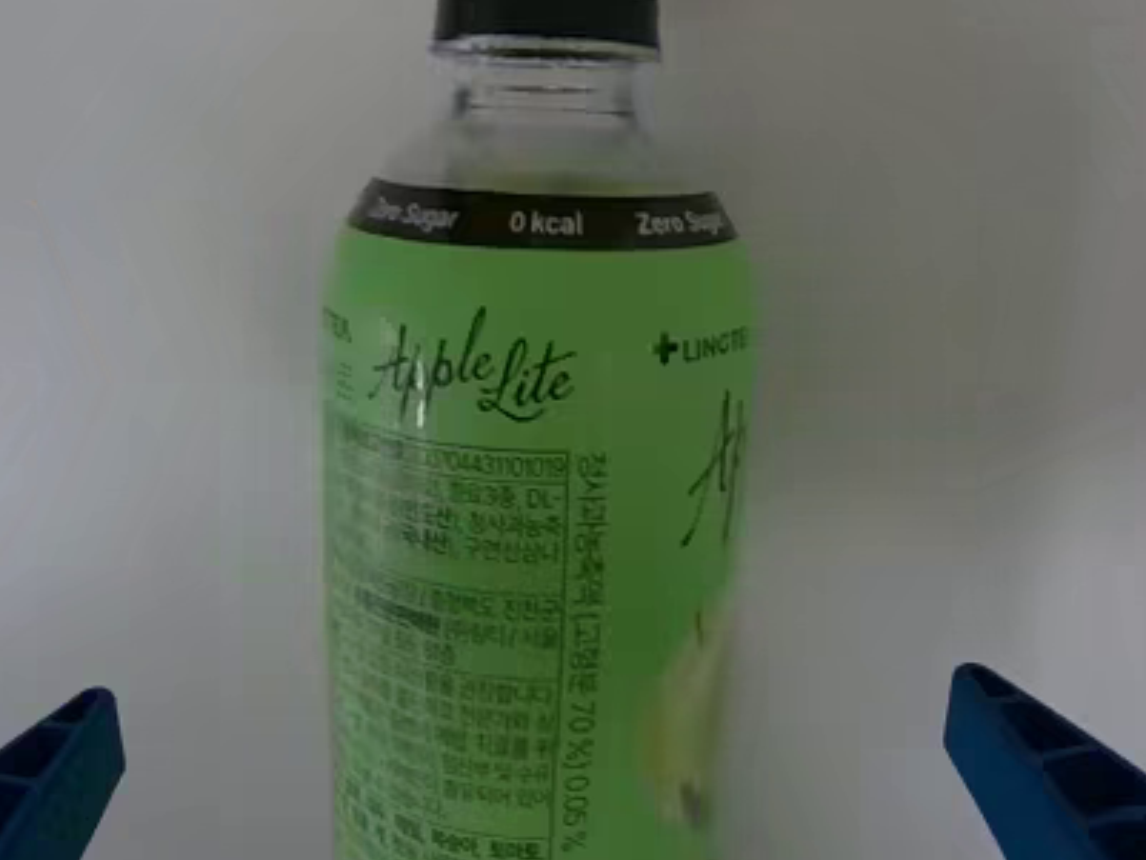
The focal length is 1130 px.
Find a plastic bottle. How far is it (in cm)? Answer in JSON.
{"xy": [538, 387], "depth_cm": 13.7}
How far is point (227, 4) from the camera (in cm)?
20.5
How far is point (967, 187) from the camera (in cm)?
17.6
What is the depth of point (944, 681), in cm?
19.5
